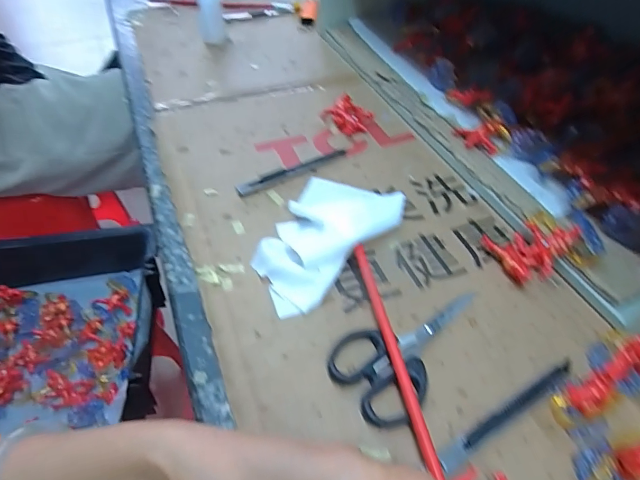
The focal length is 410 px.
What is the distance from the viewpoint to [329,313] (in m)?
0.302

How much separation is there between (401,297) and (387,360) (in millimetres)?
58

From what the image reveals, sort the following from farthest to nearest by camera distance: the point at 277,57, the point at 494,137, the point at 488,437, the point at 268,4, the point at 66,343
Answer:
1. the point at 268,4
2. the point at 277,57
3. the point at 66,343
4. the point at 494,137
5. the point at 488,437

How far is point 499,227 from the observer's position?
0.371m

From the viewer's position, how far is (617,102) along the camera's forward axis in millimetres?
397

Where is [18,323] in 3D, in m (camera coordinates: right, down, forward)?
(-0.401, 0.111, 0.546)

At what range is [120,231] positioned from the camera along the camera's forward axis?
564mm

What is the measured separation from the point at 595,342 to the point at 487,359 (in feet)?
0.265

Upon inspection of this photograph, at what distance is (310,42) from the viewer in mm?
636

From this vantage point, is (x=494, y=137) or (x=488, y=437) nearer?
(x=488, y=437)

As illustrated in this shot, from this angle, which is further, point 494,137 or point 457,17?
point 457,17

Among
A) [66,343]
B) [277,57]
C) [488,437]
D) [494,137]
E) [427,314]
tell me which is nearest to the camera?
[488,437]

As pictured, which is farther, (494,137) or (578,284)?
(494,137)

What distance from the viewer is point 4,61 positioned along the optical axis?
2.426 feet

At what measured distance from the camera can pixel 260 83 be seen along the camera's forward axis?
1.754 feet

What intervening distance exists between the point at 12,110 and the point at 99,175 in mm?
160

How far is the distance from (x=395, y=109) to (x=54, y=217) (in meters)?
0.702

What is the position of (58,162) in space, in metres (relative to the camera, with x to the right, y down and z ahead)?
(-0.452, -0.135, 0.707)

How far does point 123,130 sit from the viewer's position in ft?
2.408

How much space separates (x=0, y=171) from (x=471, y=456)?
80.3 cm

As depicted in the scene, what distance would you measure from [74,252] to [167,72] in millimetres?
283

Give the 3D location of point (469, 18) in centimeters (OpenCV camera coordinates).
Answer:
(19.8, -29.4, 54.2)

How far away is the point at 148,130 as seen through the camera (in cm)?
47.1
